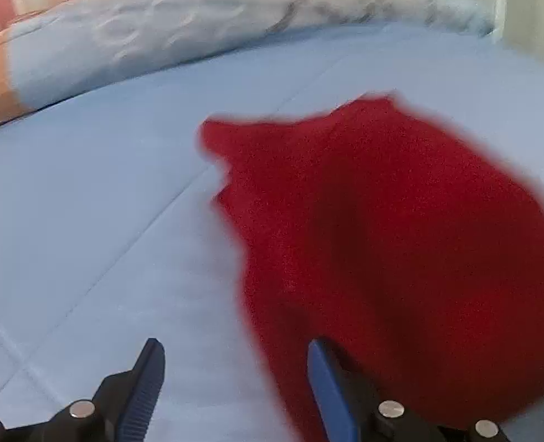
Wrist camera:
Operator: Pick the nearer of pixel (193, 428) and pixel (255, 97).
Robot: pixel (193, 428)
Operator: i need the depth for pixel (231, 319)
Answer in inches. Write numbers in words.
Robot: eight inches
Operator: Which is closer to where the photo was taken from, pixel (142, 67) or pixel (378, 223)?
Robot: pixel (378, 223)
Operator: Tell me the distance between the camera and pixel (361, 271). Answer in inches. Write numbers in words.
Robot: six inches
Operator: i need the depth for pixel (461, 287)
Answer in inches. Write numbers in words.
Robot: six inches
Operator: Distance between pixel (378, 223) and pixel (142, 67) please
Answer in inches. Write numbers in words.
Robot: twenty-two inches
